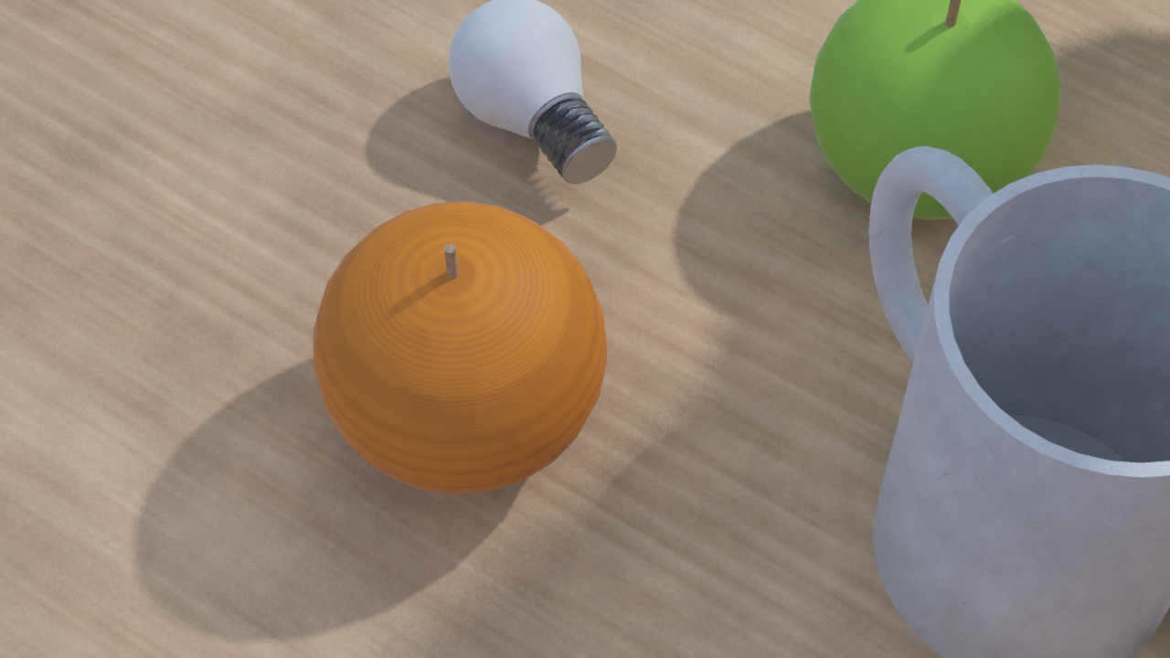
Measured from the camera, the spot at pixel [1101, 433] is 50.0 centimeters away.
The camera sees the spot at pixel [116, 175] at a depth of 55.0 centimeters.
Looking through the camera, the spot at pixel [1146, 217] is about 43.0 centimeters away.
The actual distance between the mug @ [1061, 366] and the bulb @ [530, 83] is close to 15.1 centimeters.
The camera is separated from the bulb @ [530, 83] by 53.0 centimeters.
